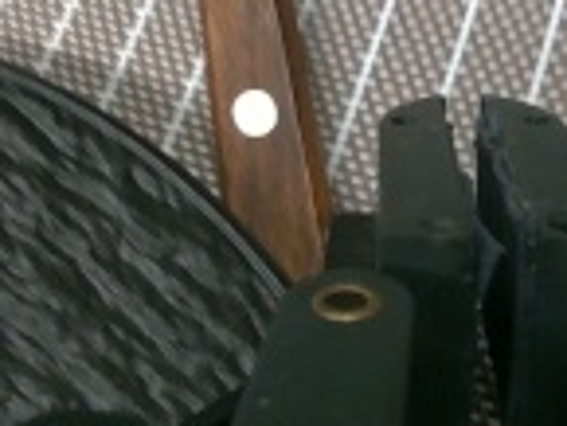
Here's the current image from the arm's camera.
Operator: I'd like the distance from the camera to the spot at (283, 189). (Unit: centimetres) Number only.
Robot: 12.1
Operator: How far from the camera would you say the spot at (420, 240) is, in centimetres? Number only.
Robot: 7.3
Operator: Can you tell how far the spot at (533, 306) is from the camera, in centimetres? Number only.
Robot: 7.2
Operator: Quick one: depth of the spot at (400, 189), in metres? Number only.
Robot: 0.080
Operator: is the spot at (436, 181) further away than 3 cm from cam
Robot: Yes
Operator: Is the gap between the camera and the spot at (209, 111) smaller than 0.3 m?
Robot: Yes
